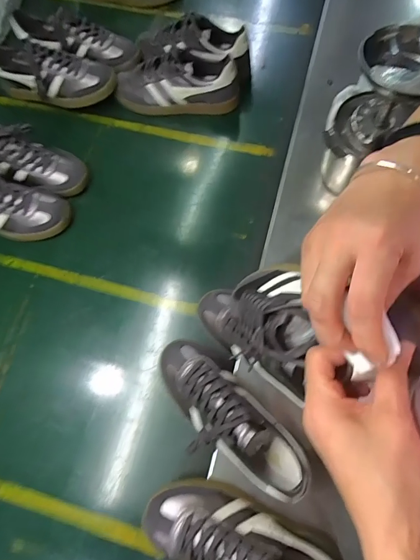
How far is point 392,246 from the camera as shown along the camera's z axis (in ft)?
0.643

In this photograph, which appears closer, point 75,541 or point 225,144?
point 75,541

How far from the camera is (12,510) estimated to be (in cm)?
55.1

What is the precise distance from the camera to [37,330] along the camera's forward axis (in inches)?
24.99

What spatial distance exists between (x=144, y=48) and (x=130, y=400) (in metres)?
0.789

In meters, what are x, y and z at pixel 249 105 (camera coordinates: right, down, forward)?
(0.096, -0.414, 0.826)

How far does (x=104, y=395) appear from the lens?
596 mm

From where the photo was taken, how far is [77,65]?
0.734 meters

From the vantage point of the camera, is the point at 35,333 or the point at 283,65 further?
the point at 283,65

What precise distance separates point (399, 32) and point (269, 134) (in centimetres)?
41.0

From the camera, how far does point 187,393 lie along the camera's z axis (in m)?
0.486

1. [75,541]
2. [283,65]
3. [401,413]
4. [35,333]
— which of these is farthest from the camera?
[283,65]

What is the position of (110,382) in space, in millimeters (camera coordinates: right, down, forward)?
(-168, 176, 603)

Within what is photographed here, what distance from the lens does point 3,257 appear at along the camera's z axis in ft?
2.297

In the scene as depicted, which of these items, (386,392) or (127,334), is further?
(127,334)

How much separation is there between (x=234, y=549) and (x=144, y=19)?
49.24 inches

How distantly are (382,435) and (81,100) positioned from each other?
0.853 metres

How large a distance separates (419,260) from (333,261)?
64 mm

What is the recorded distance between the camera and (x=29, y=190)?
67.6cm

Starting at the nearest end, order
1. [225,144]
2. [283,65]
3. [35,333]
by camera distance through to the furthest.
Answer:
[35,333] < [225,144] < [283,65]

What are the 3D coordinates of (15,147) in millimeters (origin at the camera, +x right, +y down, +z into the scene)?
(-359, -246, 676)

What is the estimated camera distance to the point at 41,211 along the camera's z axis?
0.670 m

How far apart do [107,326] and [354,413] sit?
49.4cm
